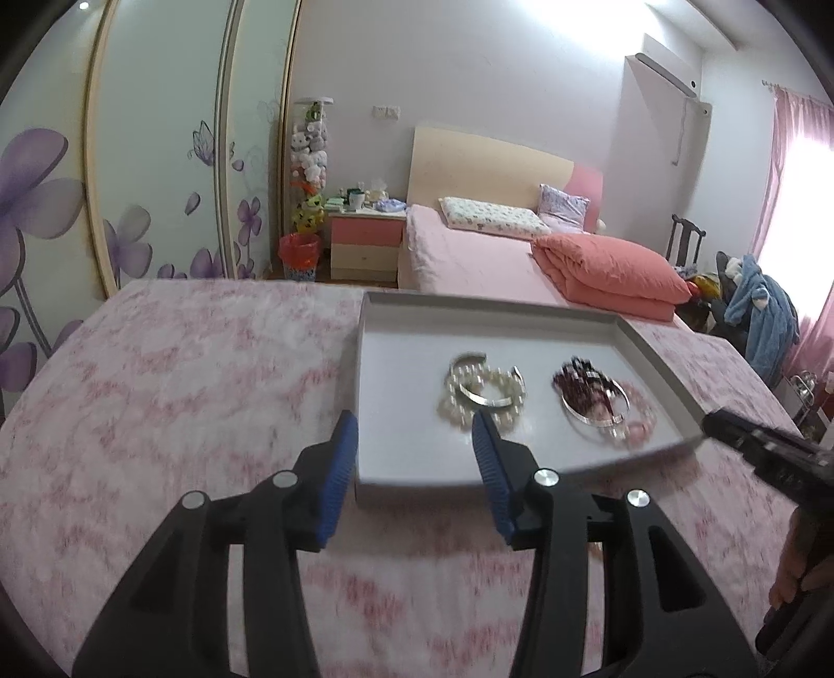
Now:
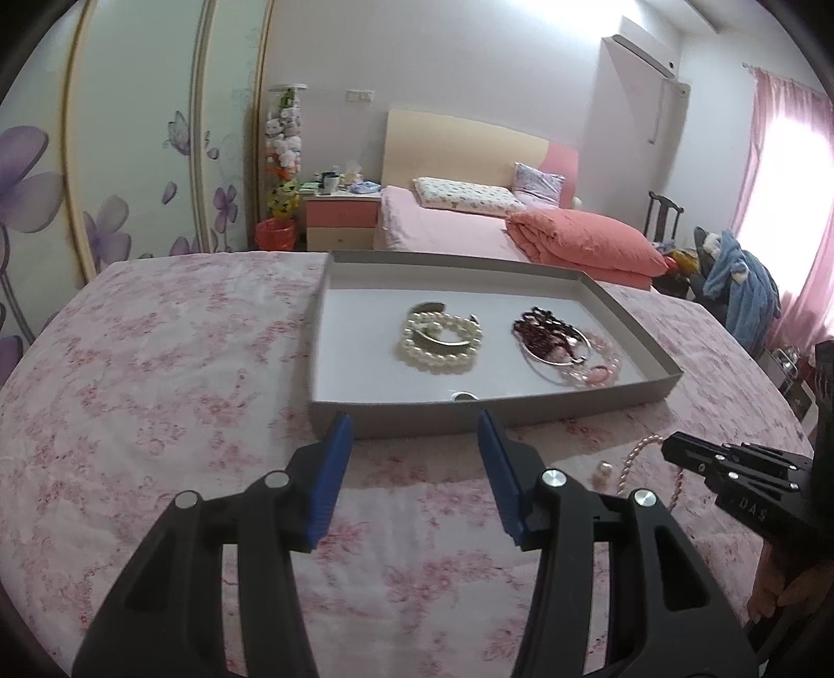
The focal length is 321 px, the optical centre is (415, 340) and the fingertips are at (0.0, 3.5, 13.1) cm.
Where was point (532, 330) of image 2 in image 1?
[573, 384]
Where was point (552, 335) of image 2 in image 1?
[592, 390]
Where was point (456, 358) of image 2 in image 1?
[500, 419]
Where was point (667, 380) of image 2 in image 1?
[700, 437]
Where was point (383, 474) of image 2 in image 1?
[429, 544]
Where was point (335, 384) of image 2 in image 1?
[378, 453]
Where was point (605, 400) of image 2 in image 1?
[641, 460]
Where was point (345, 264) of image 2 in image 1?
[382, 305]
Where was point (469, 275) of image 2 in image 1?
[508, 320]
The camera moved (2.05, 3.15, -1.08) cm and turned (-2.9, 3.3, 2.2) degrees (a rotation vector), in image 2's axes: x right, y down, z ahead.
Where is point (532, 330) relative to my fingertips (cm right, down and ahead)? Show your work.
In image 1: (573, 384)
Lens distortion: too large to triangulate
Depth by eye ≈ 28.8 cm
Right of the camera ≈ 11.0 cm
Down from the camera ≈ -0.9 cm
Offset = (right, down, depth) - fingertips = (11.0, -0.9, 28.8) - (0.0, 3.5, 13.1) = (11.0, -4.4, 15.7) cm
Between the fingers? no
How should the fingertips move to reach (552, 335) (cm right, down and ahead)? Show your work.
In image 1: (592, 390)
Lens distortion: too large to triangulate
Depth by eye ≈ 28.1 cm
Right of the camera ≈ 12.8 cm
Down from the camera ≈ -0.4 cm
Offset = (right, down, depth) - fingertips = (12.8, -0.4, 28.1) - (0.0, 3.5, 13.1) = (12.8, -3.9, 15.0) cm
Between the fingers? no
